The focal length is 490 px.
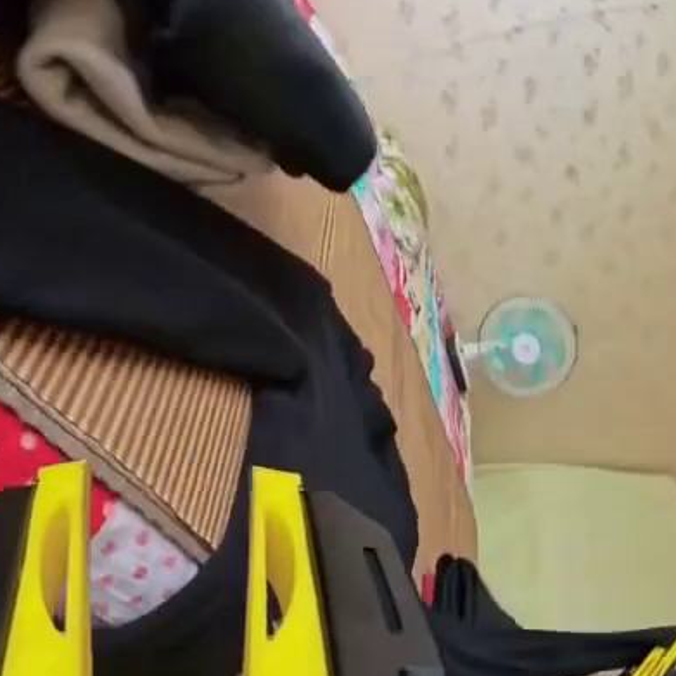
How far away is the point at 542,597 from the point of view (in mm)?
2235

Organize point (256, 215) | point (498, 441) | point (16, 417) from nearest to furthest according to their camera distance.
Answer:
point (16, 417)
point (256, 215)
point (498, 441)

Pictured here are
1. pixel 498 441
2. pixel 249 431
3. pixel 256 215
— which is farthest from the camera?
pixel 498 441

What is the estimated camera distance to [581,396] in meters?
2.373

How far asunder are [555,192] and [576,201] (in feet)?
0.290

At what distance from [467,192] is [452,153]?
161mm

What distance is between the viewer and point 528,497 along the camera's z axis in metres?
2.594

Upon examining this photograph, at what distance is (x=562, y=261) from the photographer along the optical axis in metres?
1.962

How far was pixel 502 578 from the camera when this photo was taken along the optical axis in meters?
2.348

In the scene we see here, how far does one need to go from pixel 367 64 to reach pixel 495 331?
3.450ft

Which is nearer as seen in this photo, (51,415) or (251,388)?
(51,415)

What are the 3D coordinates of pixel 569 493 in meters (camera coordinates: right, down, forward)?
(1.315, 0.748, 2.542)

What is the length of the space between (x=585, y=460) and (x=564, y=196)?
1537 millimetres

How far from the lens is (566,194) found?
70.47 inches

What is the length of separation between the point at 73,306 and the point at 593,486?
113.59 inches

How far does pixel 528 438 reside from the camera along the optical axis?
2.602 m

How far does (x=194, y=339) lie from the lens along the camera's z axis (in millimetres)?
338

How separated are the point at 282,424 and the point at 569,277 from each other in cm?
191.6

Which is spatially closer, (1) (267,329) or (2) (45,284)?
(2) (45,284)

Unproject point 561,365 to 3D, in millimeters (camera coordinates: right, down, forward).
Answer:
(851, 62, 1840)

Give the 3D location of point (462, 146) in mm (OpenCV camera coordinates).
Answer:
(462, -679, 1731)

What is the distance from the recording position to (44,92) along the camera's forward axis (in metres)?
0.258

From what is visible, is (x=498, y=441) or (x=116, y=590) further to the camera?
(x=498, y=441)
